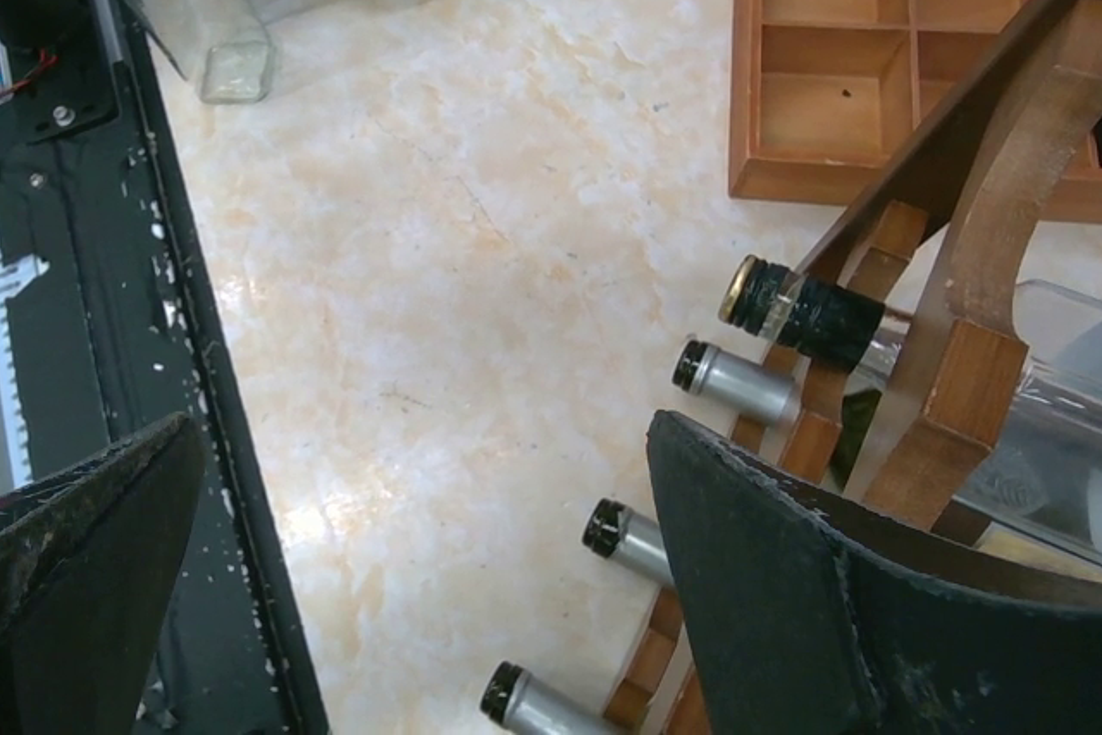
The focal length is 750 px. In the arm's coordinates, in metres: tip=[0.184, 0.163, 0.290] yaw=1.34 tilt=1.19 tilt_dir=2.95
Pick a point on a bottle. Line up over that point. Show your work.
Bottle: pixel (522, 692)
Where the gripper would land: (487, 520)
Offset right in the picture ≈ 0.016 m
Offset up in the picture ≈ -0.082 m
Picture right, in the arm's axes = (cos(yaw), sin(yaw)) = (cos(1.34), sin(1.34)) = (0.229, 0.973)
Picture up, in the arm's axes = (-sin(yaw), cos(yaw)) = (-0.973, 0.229)
Move = offset right × picture right + offset up × picture up = 0.016 × (0.229, 0.973) + (-0.082) × (-0.973, 0.229) = (0.083, -0.003) m
Target = tip + move = (0.184, 0.163) + (0.083, -0.003) = (0.267, 0.160) m
Distance to move = √(0.083² + (-0.003)²) = 0.083 m
Lined up already (within 0.02 m)? 0.083 ≥ 0.02, so no
